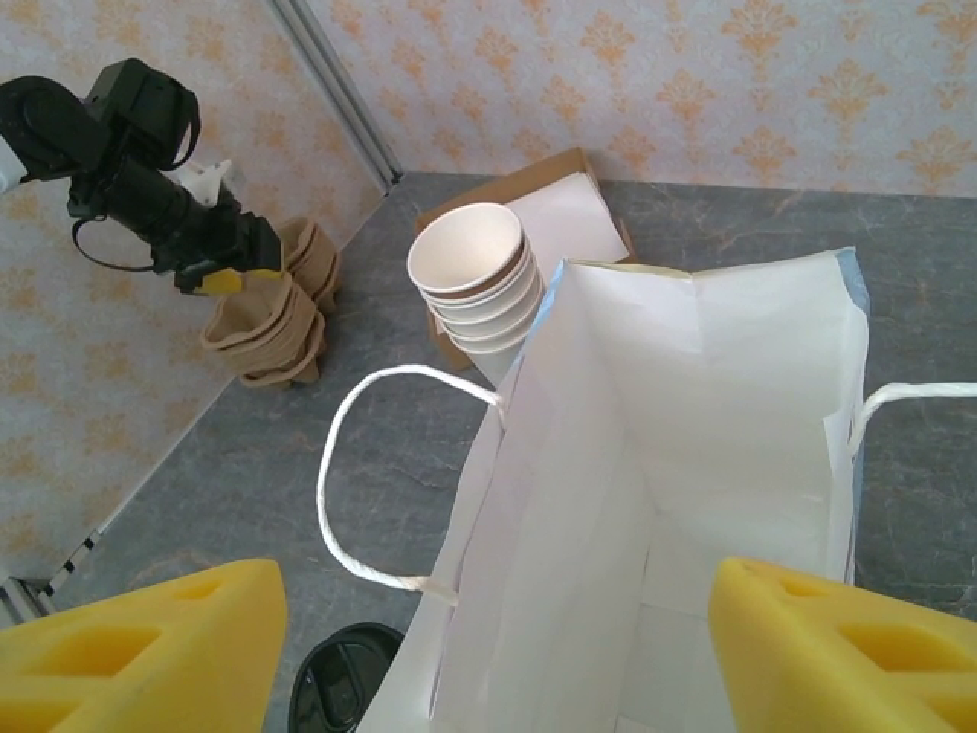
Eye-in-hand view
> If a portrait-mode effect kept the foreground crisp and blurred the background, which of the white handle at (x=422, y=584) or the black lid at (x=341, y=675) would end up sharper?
The white handle.
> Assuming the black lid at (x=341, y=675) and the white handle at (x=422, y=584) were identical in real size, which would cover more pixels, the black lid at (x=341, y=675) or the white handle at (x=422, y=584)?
The white handle.
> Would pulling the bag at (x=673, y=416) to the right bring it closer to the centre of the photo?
No.
